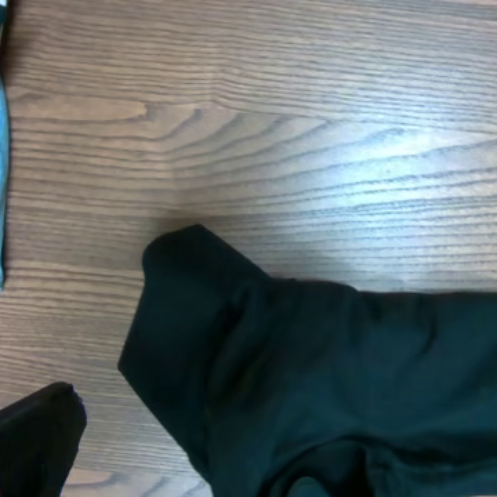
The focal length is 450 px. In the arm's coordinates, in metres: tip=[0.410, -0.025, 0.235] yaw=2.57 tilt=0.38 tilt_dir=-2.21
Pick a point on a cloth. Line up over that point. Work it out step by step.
Cloth: at (327, 388)
Going straight down, the gripper lands at: (283, 269)
Gap right in the image ≈ 0.034 m
Gap up in the image ≈ -0.085 m
Image right, in the arm's axes = (cos(yaw), sin(yaw)) = (cos(2.57), sin(2.57)) = (-0.841, 0.541)
Image up, in the arm's axes = (-sin(yaw), cos(yaw)) = (-0.541, -0.841)
Move = gap right * image right + gap up * image up = 0.034 * (-0.841, 0.541) + (-0.085) * (-0.541, -0.841) = (0.017, 0.090) m
Target = tip + move = (0.410, -0.025) + (0.017, 0.090) = (0.427, 0.065) m
Length of the move = sqrt(0.017^2 + 0.090^2) = 0.092 m
Already lined up (within 0.02 m)? 0.092 >= 0.02, so no
